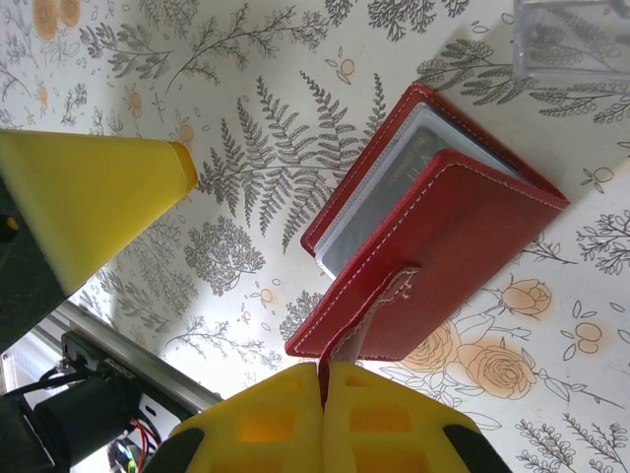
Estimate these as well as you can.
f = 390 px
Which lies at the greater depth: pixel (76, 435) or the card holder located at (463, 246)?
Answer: pixel (76, 435)
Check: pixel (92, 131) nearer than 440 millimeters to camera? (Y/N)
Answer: Y.
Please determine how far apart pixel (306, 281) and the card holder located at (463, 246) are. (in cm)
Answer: 11.1
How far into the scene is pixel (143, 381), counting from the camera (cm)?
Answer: 35.4
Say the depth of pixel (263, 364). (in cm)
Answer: 26.5
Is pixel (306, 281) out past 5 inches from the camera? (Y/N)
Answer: Y.
